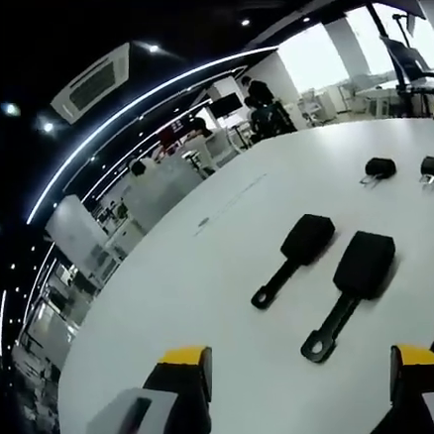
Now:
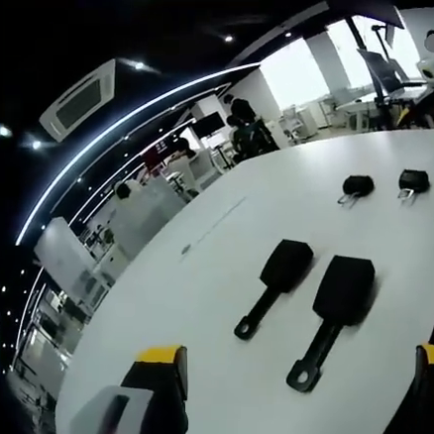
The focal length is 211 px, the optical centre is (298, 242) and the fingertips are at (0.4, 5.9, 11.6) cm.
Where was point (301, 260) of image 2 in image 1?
[323, 234]
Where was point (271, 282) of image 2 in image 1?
[291, 255]
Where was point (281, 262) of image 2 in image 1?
[303, 235]
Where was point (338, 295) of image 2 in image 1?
[358, 269]
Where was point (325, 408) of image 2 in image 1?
[338, 380]
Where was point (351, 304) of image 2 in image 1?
[370, 279]
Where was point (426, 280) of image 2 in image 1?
out of view
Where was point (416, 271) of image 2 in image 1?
out of view
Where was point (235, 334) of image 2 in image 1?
[252, 303]
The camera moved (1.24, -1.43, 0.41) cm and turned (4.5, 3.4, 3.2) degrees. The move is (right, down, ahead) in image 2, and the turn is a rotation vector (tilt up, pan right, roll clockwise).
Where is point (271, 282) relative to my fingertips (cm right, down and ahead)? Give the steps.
Same point in image 1: (291, 255)
Lens distortion: too large to triangulate
Depth by eye ≈ 28.0 cm
Right of the camera ≈ -3.8 cm
Down from the camera ≈ 5.4 cm
Offset = (right, down, depth) - fingertips = (-3.8, 5.4, 28.0) - (0.4, 5.9, 11.6) = (-4.2, -0.5, 16.4) cm
Would the fingertips close on that exact spot? no
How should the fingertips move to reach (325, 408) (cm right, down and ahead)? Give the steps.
Same point in image 1: (338, 380)
Lens distortion: too large to triangulate
Depth by eye ≈ 15.5 cm
Right of the camera ≈ 2.6 cm
Down from the camera ≈ 15.9 cm
Offset = (right, down, depth) - fingertips = (2.6, 15.9, 15.5) - (0.4, 5.9, 11.6) = (2.2, 10.0, 3.9) cm
Would the fingertips close on that exact spot? no
